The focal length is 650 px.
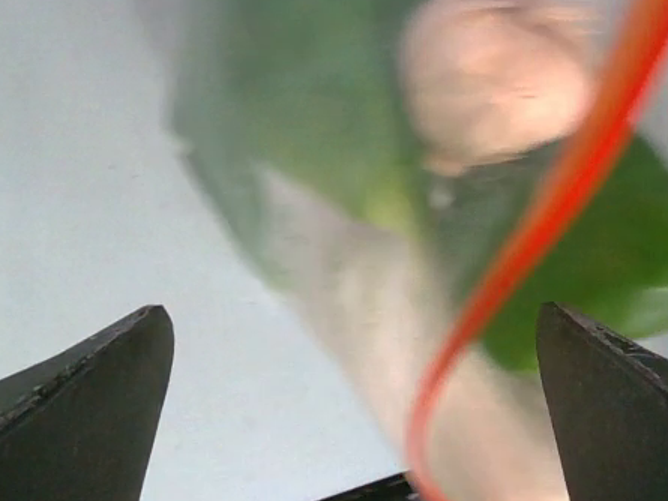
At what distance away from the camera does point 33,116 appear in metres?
0.312

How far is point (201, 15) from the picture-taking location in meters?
0.337

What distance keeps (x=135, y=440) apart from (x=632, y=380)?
91mm

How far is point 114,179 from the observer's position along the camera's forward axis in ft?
1.059

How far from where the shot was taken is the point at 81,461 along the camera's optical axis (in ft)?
0.341

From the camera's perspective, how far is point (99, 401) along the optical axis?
11.1 centimetres

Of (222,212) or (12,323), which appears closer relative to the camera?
(12,323)

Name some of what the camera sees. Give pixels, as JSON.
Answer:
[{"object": "small white mushroom", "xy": [491, 77]}]

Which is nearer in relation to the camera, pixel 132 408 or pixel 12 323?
pixel 132 408

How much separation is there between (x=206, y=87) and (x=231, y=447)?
0.615 feet

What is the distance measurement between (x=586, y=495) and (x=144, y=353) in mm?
90

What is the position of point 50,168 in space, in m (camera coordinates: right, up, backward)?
(-0.136, 0.039, -0.314)

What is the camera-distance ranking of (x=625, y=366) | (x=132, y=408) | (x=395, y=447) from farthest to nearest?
(x=395, y=447) → (x=132, y=408) → (x=625, y=366)

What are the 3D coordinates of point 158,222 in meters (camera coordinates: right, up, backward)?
(-0.088, 0.014, -0.329)

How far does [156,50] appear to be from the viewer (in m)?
0.330

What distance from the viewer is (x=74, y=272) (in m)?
0.316

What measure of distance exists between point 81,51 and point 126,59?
0.83 inches

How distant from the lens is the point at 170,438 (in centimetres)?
32.8
